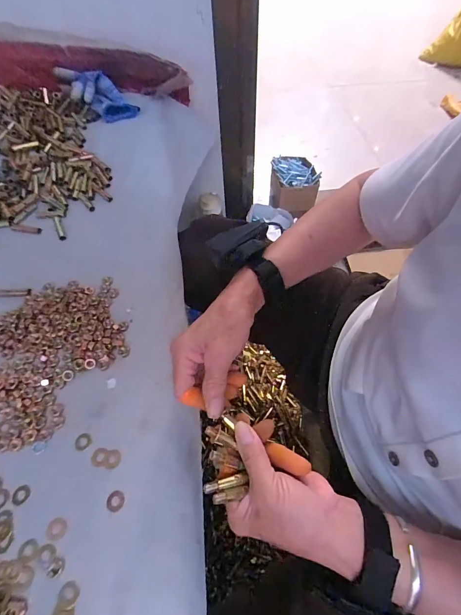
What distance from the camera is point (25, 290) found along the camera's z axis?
1.493ft

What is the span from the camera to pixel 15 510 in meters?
0.34

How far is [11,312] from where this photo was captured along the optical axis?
17.23 inches

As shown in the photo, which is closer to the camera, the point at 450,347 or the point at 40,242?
the point at 450,347

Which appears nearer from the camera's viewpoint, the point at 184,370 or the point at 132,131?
the point at 184,370

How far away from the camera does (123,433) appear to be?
1.197 feet

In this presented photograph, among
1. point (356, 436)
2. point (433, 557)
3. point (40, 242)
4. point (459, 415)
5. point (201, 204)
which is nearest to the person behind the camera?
point (459, 415)

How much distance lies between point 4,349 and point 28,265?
0.408ft

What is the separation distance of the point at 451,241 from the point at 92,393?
38.0 centimetres

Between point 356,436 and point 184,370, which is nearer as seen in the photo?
point 184,370

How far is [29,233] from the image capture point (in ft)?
1.65

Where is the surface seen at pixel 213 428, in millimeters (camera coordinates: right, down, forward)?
(-14, 108, 305)

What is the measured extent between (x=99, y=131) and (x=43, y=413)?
50.3 cm

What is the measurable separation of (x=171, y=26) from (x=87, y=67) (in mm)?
193

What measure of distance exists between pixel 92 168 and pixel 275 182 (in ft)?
2.28

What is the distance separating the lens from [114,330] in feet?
1.37

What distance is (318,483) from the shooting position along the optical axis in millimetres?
294

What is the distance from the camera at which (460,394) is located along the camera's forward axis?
0.780 feet

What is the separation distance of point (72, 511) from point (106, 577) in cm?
6.6

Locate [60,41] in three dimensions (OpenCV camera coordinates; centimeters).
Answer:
(-31.1, -49.2, 59.3)

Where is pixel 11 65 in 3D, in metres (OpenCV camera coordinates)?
(-0.445, -0.495, 0.664)

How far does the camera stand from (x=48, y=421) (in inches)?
14.64

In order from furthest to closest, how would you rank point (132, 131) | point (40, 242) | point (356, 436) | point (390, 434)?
point (132, 131) → point (40, 242) → point (356, 436) → point (390, 434)
